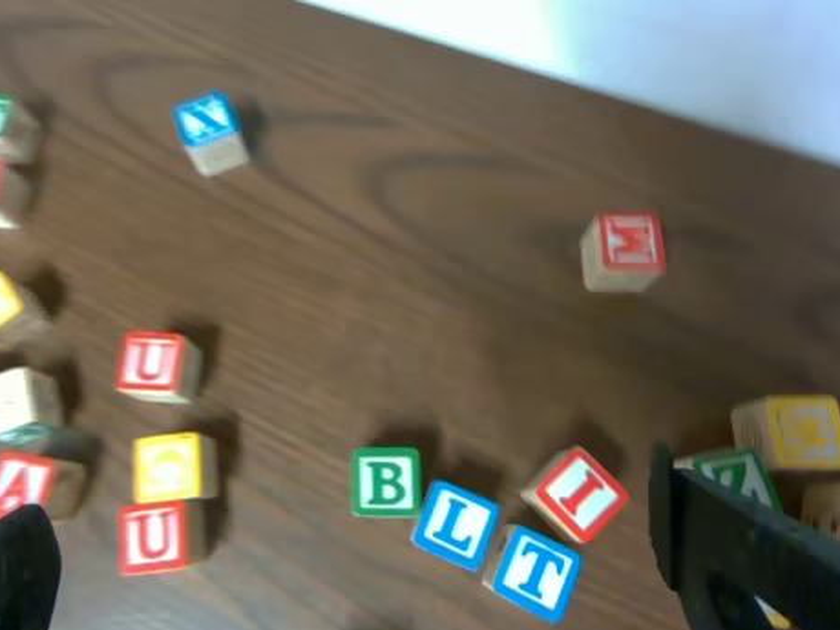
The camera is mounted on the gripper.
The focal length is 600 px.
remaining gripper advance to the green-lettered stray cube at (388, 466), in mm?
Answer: I'd say 146 mm.
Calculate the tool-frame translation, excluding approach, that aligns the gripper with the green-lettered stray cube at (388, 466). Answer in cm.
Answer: The alignment correction needed for the green-lettered stray cube at (388, 466) in the gripper's own frame is 2.1 cm to the right and 9.8 cm down.
